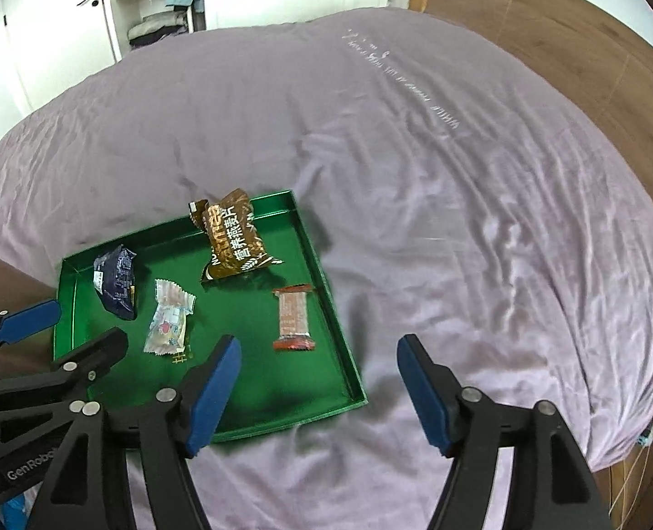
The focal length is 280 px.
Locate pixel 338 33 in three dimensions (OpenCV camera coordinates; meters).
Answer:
(0.039, -0.677, 0.617)

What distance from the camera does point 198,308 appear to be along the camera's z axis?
0.802 ft

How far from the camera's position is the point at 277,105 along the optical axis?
38.3 cm

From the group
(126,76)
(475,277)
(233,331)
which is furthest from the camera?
(126,76)

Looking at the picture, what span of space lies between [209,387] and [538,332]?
0.311 metres

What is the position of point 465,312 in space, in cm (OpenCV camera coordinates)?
(13.6, 4.6, 25.0)

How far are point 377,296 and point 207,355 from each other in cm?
16.1

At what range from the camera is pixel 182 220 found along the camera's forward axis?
258 millimetres

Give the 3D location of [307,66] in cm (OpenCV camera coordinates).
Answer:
(-3.6, -40.8, 47.3)

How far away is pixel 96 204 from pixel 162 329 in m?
0.227

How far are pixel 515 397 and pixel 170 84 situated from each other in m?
0.743

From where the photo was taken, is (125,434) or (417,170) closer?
(125,434)

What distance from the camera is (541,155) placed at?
0.292 m

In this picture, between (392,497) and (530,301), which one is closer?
(392,497)

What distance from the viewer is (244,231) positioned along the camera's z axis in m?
0.235

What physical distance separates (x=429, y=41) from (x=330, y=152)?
51.0 cm

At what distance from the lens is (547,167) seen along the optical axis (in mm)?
285

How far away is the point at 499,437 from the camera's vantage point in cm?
5.2

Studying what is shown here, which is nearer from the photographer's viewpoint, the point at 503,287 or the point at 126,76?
the point at 503,287

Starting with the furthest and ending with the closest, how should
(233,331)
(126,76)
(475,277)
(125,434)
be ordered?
(126,76) → (475,277) → (233,331) → (125,434)

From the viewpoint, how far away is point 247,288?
257 mm

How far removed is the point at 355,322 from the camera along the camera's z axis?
237 millimetres

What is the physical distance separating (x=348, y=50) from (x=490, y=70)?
0.347 m
